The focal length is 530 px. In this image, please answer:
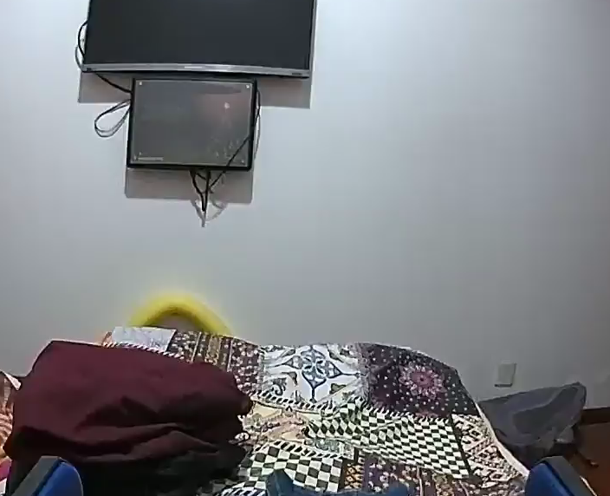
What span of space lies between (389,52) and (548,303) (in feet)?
3.720

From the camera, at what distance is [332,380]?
964 mm

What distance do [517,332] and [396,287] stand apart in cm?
55.4

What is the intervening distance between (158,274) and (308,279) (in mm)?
502

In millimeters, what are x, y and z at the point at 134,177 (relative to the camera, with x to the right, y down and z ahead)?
(-546, -236, 1650)

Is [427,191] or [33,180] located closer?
[33,180]

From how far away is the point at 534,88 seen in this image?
71.67 inches

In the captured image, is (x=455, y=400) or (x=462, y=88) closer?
(x=455, y=400)

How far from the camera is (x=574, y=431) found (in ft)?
5.661

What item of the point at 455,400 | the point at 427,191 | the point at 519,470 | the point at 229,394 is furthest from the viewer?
the point at 427,191

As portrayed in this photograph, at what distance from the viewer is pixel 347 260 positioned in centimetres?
179.9

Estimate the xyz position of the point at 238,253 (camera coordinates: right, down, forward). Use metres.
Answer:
(-0.217, 0.017, 1.739)

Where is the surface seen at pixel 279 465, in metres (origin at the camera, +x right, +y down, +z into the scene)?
(-0.033, 0.276, 0.640)

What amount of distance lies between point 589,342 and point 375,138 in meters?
1.255

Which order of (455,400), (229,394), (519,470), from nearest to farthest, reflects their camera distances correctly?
1. (229,394)
2. (519,470)
3. (455,400)

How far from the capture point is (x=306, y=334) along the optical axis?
1811mm

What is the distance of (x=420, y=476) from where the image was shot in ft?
2.268

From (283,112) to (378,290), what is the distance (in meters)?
0.685

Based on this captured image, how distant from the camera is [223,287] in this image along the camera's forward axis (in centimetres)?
174.5

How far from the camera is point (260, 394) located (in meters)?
0.880

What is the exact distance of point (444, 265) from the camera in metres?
1.858

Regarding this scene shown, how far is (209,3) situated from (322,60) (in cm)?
41.5

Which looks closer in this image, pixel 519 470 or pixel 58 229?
pixel 519 470
